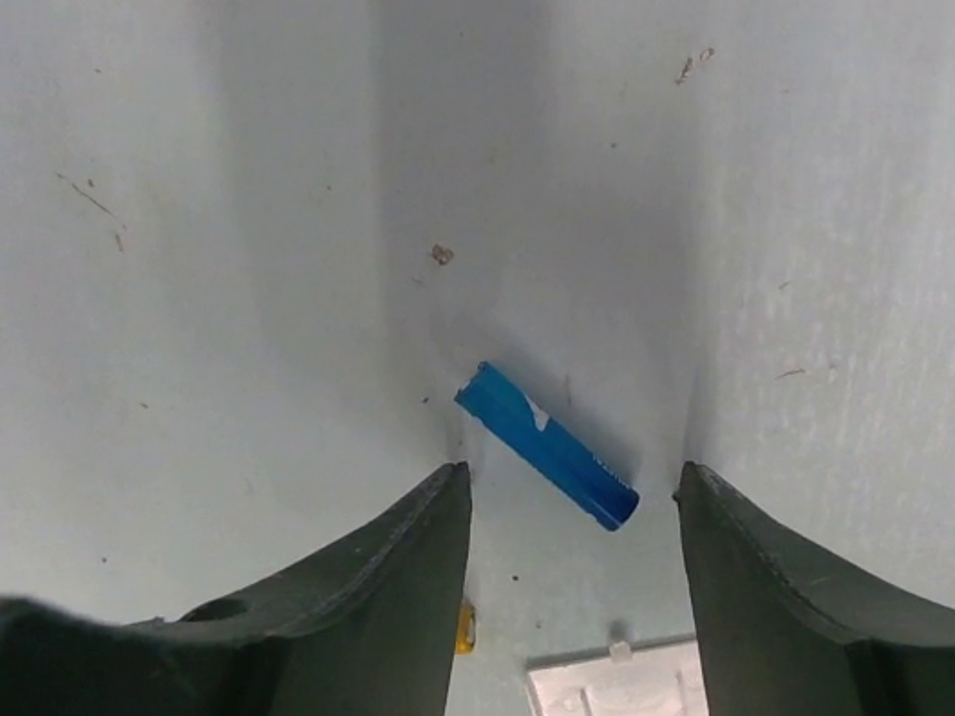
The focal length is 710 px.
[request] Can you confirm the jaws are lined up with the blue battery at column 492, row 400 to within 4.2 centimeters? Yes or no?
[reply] yes
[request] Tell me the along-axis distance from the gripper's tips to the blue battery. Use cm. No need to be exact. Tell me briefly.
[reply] Approximately 1 centimeter.
